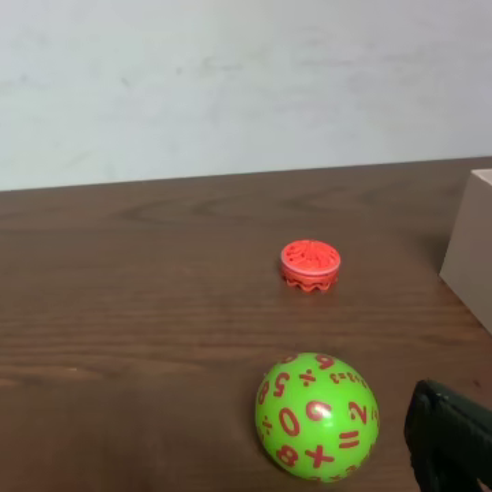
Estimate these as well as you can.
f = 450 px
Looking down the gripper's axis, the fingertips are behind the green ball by 8.5 centimeters.
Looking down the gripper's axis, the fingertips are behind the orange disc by 27.7 centimeters.
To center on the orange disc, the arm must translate right.
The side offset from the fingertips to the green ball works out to 6.2 centimeters to the right.
